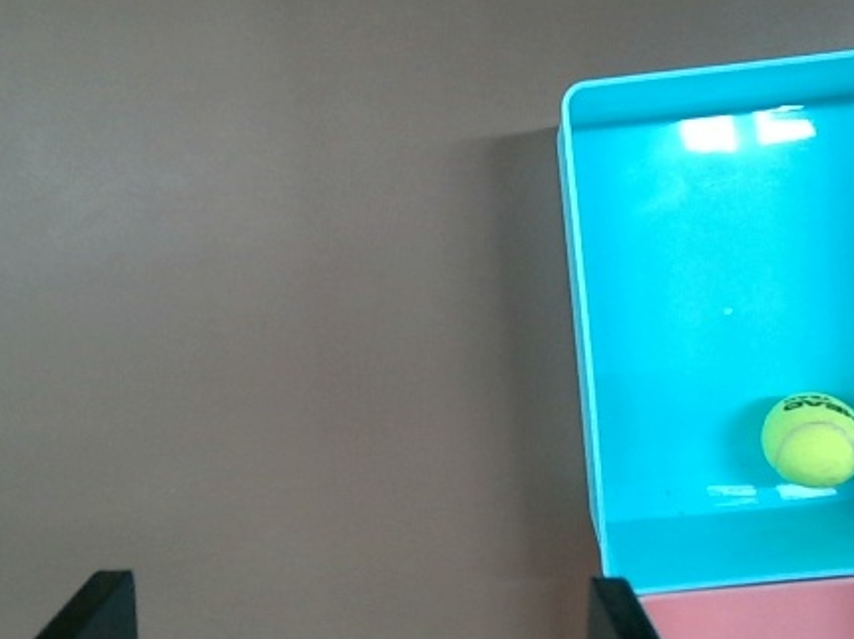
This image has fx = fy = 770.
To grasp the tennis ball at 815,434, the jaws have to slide right.
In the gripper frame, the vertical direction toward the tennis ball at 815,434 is down.
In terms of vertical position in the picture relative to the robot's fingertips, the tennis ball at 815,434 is further up.
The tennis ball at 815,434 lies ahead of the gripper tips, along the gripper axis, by 33.8 centimetres.
